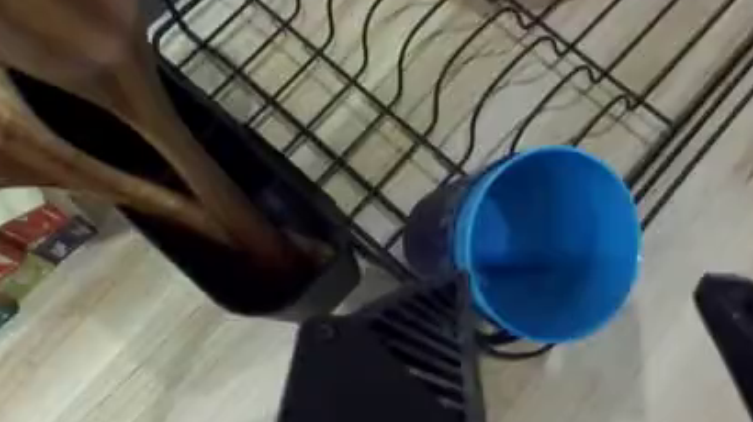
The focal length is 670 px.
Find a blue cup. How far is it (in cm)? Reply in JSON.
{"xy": [531, 224], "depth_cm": 34.0}
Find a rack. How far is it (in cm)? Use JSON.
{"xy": [412, 50], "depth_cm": 42.2}
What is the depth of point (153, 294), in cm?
37.3
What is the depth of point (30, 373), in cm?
35.8
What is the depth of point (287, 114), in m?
0.399
